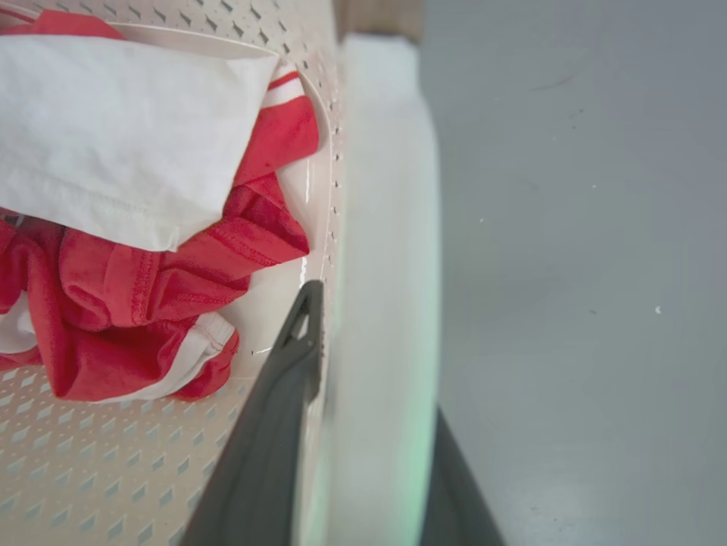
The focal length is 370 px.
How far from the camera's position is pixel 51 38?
0.423ft

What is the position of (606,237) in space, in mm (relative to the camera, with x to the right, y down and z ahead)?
(123, -18, 198)

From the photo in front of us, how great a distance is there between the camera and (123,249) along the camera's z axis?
0.155 metres

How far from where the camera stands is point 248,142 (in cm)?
16.5

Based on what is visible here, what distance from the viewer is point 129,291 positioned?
15.3 centimetres

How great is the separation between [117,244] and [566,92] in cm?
21.7

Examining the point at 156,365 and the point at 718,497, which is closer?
the point at 156,365

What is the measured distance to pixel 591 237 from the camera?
19.9cm

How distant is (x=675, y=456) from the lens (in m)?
0.233

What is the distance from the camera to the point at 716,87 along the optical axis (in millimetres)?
177

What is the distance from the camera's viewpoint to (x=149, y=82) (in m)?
0.145

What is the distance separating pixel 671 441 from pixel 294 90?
288mm

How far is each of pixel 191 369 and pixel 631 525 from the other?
0.292 metres

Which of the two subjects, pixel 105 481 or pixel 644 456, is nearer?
pixel 105 481

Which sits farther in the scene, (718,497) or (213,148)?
(718,497)

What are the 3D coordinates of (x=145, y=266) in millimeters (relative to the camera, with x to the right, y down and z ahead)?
(-97, -3, 157)

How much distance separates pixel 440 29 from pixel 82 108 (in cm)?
16.0

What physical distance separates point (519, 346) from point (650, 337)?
6.9cm

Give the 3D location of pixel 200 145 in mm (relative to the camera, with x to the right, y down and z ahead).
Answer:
(-72, -57, 159)

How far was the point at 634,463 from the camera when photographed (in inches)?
9.24

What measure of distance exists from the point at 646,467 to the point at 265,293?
25.3 cm
